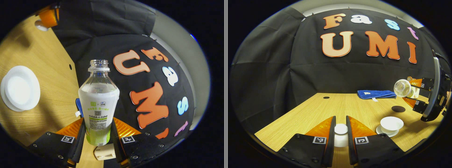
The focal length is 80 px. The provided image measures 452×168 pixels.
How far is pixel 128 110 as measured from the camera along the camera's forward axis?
45.6cm

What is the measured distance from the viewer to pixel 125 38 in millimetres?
684

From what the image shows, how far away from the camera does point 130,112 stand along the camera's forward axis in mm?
449

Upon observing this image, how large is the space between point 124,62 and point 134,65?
9.6 centimetres

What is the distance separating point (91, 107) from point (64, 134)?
6.2 centimetres

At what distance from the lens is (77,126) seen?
0.302ft

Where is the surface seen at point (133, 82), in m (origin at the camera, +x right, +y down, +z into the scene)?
(0.158, -0.011, 0.534)

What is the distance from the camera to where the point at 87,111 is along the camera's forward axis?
0.290ft

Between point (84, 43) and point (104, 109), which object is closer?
point (104, 109)

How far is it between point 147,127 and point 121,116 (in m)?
0.229

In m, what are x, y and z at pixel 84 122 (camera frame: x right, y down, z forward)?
(-0.047, 0.078, 0.110)

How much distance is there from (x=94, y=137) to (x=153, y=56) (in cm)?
87.9

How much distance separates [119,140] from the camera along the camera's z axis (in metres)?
0.064

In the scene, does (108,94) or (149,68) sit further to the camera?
(149,68)

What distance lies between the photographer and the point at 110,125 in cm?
11.1

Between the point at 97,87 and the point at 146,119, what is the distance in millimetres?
500

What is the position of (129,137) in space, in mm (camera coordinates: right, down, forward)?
(25, 72, 66)

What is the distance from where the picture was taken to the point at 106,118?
9.3cm

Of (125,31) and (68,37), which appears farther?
(125,31)

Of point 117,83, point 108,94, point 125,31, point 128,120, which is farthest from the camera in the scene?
point 125,31

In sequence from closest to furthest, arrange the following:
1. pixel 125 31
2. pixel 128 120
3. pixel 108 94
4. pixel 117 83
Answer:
1. pixel 108 94
2. pixel 128 120
3. pixel 117 83
4. pixel 125 31

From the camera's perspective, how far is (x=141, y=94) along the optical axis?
1.614ft

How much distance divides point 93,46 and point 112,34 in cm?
30.0
